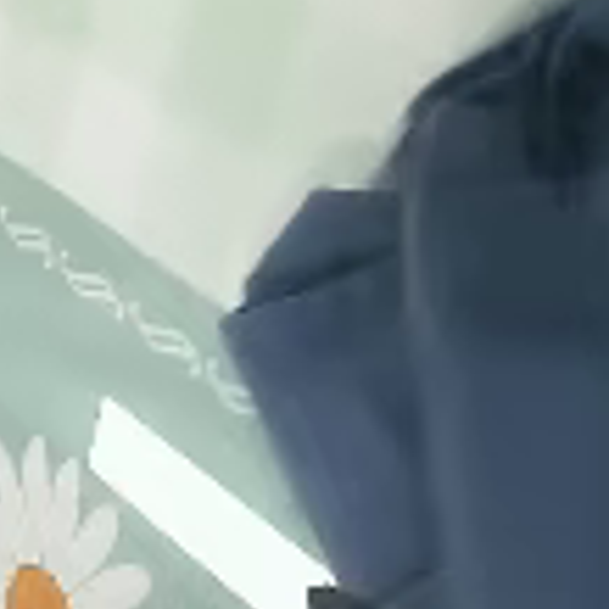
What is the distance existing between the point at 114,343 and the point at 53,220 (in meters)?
0.046

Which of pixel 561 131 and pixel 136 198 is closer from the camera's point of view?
pixel 561 131

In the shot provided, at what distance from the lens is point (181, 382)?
1.181 feet

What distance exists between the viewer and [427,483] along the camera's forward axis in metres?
0.294

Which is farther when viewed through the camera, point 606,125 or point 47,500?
point 47,500

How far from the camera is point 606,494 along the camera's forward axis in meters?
0.261

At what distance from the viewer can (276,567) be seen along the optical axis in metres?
0.340

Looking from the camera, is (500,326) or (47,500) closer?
(500,326)

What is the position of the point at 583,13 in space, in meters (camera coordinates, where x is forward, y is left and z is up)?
(0.261, -0.053, 0.056)

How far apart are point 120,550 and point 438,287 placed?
162mm

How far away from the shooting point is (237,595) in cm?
35.3

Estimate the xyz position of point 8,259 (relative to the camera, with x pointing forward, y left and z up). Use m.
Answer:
(0.414, 0.097, 0.015)

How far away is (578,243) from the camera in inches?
10.34

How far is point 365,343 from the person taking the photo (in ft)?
1.004

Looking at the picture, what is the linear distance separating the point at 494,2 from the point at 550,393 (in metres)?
0.082

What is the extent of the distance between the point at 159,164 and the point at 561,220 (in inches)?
5.18

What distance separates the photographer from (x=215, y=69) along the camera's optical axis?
337mm

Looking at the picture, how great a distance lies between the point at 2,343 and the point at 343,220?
0.161 metres

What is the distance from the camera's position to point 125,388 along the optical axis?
37.8cm

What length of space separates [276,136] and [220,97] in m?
0.023

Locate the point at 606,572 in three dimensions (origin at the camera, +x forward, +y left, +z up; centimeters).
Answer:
(26.2, -5.9, -5.4)
